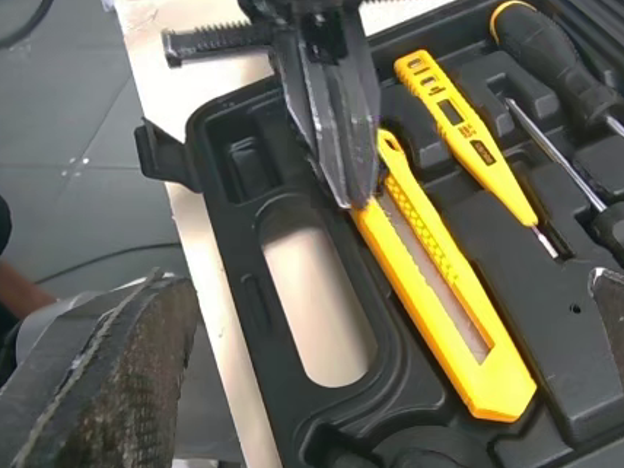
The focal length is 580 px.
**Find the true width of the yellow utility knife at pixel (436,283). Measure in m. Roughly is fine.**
0.03 m

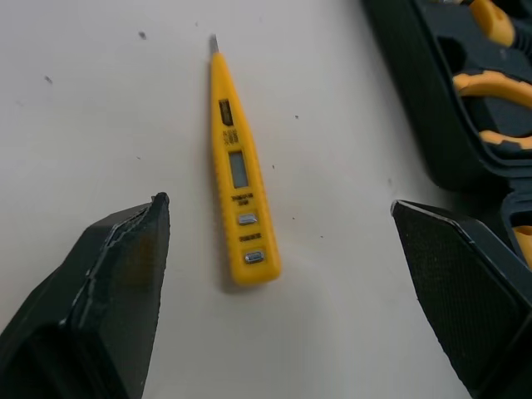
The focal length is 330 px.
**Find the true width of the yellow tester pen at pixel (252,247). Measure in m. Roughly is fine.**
0.02 m

